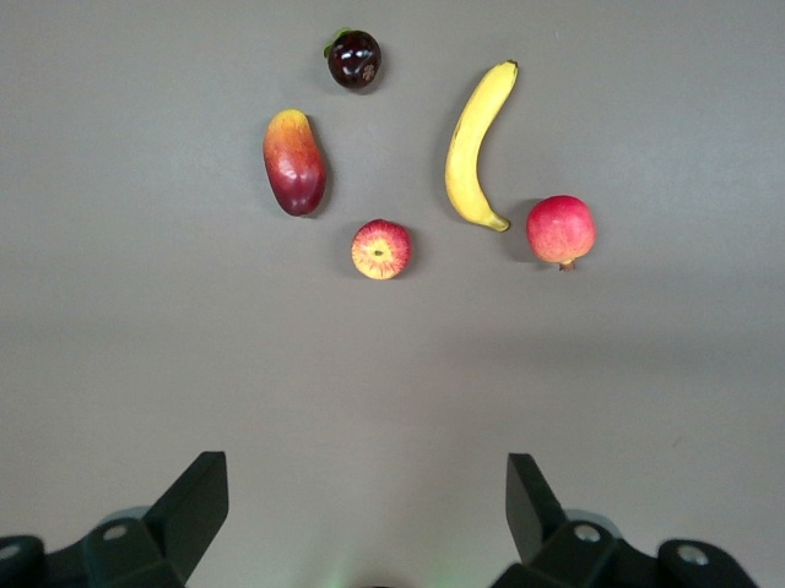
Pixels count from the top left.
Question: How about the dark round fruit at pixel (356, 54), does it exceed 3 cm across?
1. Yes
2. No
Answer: 1. Yes

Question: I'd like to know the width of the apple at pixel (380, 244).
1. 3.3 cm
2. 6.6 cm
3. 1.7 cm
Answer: 2. 6.6 cm

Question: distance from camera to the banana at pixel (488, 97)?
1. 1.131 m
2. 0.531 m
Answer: 2. 0.531 m

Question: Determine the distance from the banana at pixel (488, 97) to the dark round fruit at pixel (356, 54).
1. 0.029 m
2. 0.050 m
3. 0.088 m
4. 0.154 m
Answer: 4. 0.154 m

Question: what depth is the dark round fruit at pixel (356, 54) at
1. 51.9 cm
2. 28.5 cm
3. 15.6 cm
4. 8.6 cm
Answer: 1. 51.9 cm

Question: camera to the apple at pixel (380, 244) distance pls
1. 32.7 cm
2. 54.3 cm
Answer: 2. 54.3 cm

